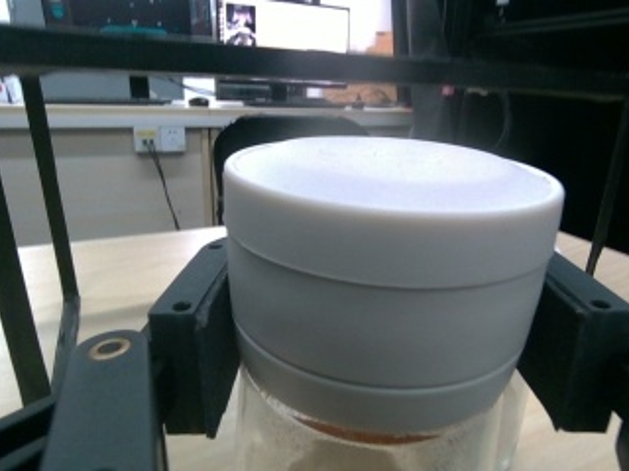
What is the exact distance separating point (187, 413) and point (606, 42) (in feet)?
5.025

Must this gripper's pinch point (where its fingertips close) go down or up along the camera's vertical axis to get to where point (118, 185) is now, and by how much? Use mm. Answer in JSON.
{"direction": "up", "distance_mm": 182}

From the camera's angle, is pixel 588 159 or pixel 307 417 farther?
pixel 588 159

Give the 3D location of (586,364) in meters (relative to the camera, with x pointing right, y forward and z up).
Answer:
(0.045, 0.069, -0.021)

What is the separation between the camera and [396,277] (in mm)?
57

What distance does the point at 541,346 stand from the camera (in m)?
0.079

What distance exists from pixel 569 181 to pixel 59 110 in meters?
1.674

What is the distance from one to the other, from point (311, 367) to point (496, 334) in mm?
29

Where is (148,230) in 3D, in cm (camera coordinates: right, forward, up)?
(-61.2, 160.2, 1.8)

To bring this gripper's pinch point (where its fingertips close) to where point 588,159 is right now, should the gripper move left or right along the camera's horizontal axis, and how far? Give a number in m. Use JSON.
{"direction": "right", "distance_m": 0.871}

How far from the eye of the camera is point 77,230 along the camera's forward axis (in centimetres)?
149.8

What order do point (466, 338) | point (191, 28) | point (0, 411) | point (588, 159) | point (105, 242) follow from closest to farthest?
point (466, 338), point (0, 411), point (105, 242), point (588, 159), point (191, 28)

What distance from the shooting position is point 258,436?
0.261 ft

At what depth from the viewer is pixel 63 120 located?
1369 mm

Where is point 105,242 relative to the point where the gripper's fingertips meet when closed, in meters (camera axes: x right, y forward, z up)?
(-0.282, 0.445, -0.001)

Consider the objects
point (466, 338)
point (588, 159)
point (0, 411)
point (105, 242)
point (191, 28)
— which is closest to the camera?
point (466, 338)

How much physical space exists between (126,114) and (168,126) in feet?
0.439

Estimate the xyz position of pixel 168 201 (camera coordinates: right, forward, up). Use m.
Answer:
(-0.537, 1.594, 0.127)

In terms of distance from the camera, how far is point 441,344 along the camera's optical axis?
6.2cm

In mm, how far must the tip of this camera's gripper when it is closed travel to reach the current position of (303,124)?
1020

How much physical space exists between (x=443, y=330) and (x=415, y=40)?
5.634 ft

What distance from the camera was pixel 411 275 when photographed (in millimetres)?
57

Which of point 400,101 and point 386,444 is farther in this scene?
point 400,101

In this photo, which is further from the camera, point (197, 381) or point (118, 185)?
point (118, 185)

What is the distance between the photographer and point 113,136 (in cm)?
145.1

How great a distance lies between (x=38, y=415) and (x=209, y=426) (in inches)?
1.05

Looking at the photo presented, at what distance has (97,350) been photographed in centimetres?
6.7
